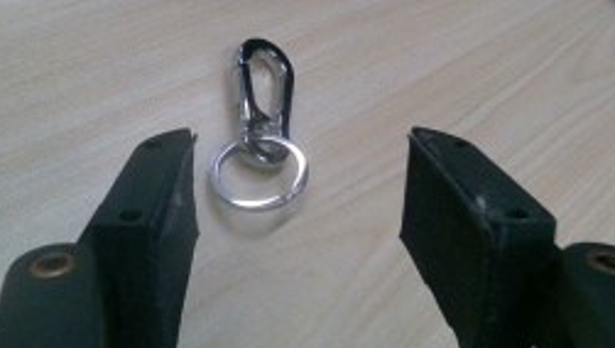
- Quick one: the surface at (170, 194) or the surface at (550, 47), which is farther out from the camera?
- Seen from the camera, of the surface at (550, 47) and the surface at (170, 194) the further one is the surface at (550, 47).
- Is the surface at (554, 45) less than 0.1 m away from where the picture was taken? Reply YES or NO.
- NO.
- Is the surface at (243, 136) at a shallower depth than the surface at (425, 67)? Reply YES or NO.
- YES.
